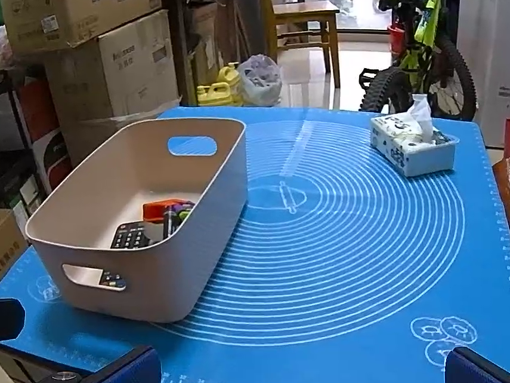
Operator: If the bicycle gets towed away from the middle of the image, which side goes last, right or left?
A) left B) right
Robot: A)
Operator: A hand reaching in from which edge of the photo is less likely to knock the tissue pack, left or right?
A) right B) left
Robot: B)
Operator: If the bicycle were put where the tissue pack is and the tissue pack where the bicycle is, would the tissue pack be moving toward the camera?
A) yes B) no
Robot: B)
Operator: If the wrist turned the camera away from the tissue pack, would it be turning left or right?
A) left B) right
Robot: A)
